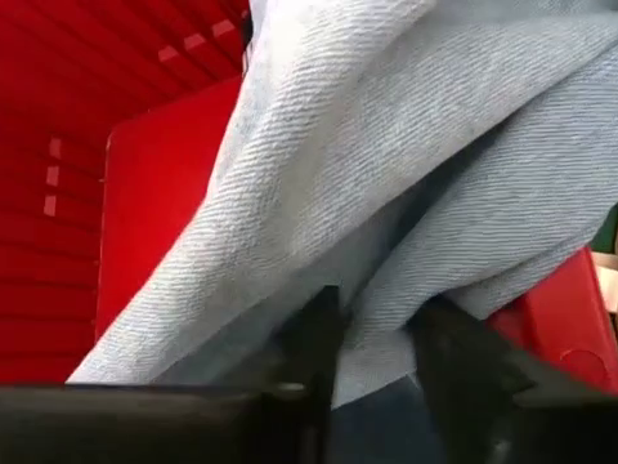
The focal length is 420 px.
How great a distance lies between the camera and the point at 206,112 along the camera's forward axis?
1.432ft

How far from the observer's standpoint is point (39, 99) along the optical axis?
0.431 meters

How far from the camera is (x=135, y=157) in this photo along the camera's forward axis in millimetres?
476

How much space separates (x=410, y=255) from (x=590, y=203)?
1.55 inches

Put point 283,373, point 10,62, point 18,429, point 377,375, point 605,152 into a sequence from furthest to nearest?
point 10,62 → point 377,375 → point 605,152 → point 283,373 → point 18,429

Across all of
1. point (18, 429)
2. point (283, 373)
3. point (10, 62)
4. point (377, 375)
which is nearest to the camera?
point (18, 429)

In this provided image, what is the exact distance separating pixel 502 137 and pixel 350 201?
0.035m

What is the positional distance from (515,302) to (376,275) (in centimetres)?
3.4

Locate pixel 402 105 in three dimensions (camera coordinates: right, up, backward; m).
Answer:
(0.017, 0.023, -0.076)

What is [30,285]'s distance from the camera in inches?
15.74

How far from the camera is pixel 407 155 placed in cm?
7.7

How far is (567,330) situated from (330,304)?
5.3 cm

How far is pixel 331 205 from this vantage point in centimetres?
8.0

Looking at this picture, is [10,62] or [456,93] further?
[10,62]

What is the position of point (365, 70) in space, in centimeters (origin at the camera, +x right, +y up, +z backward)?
(1.0, 2.8, -7.2)

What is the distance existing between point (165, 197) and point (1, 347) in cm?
19.3

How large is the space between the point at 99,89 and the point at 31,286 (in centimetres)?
20.5

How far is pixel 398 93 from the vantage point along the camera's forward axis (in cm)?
7.5

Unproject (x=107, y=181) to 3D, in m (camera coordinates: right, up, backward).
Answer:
(-0.232, 0.059, -0.490)

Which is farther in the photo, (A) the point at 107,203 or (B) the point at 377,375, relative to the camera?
(A) the point at 107,203

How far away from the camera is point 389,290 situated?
97mm

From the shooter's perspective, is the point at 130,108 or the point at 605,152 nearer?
the point at 605,152

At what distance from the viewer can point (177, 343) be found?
0.083 meters
